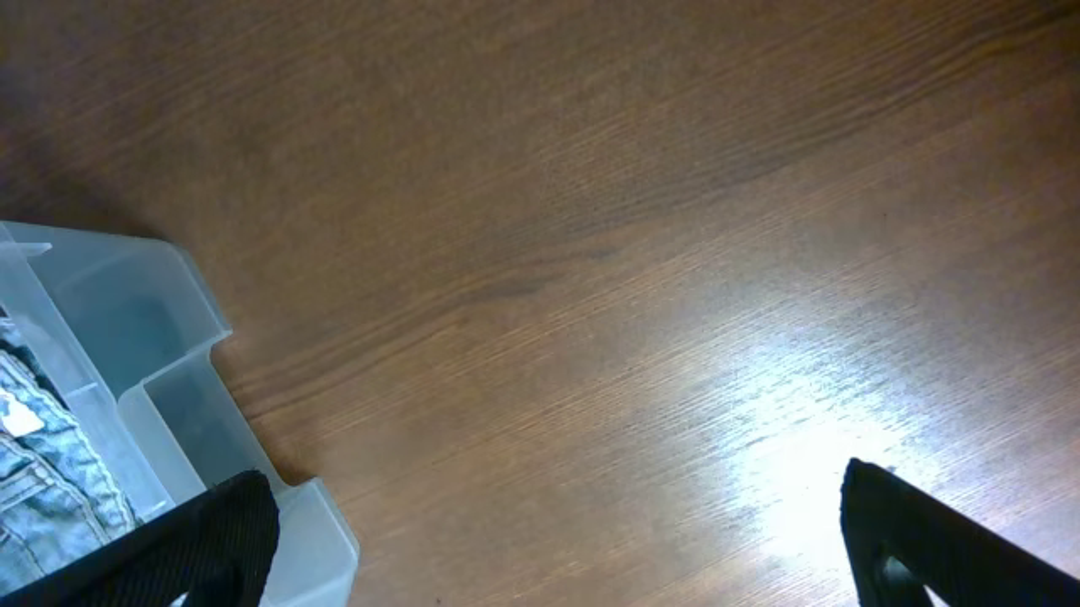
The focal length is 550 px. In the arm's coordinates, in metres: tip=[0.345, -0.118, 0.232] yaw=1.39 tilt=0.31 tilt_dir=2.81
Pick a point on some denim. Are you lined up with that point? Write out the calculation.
Denim: pixel (64, 511)
Where the gripper would land: (517, 312)
Offset right in the picture ≈ -0.200 m
Offset up in the picture ≈ -0.075 m
Picture right, in the arm's axes = (cos(yaw), sin(yaw)) = (cos(1.39), sin(1.39)) = (0.180, 0.984)
Picture up, in the arm's axes = (-sin(yaw), cos(yaw)) = (-0.984, 0.180)
Move = offset right * picture right + offset up * picture up = -0.200 * (0.180, 0.984) + (-0.075) * (-0.984, 0.180) = (0.038, -0.210) m
Goal = tip + move = (0.345, -0.118) + (0.038, -0.210) = (0.383, -0.328) m
Length of the move = sqrt(0.038^2 + (-0.210)^2) = 0.213 m
Lined up (within 0.02 m)? 0.213 >= 0.02, so no
